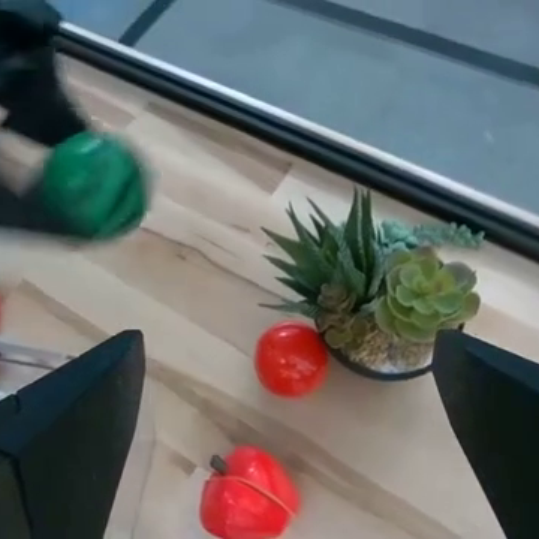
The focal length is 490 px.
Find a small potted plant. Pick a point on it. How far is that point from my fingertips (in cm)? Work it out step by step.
Where the fingertips would meet: pixel (304, 352), depth ≈ 10.9 cm
Small potted plant: pixel (381, 291), depth ≈ 31.9 cm
Ahead = object depth - fingertip depth = 31.9 - 10.9 = 21.0 cm
Right of the fingertips ≈ 7.0 cm
Down from the fingertips ≈ -0.4 cm
Distance = √(ahead² + right² + down²) = √(21.0² + 7.0² + (-0.4)²) = 22.1 cm
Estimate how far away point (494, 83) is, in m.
1.549
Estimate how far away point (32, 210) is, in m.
0.242
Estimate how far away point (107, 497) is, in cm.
8.4
